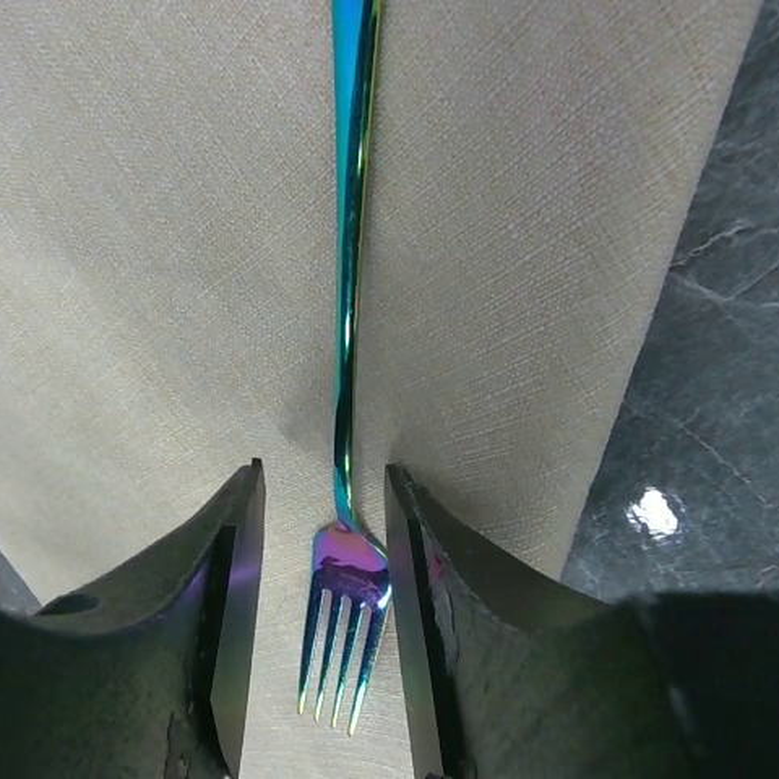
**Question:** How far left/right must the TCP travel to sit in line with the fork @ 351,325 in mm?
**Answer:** Right: 6 mm

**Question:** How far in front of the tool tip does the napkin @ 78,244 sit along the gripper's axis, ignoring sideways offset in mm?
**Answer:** About 56 mm

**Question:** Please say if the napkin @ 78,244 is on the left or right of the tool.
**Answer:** Left

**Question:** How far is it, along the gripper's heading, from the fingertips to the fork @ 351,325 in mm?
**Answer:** About 17 mm

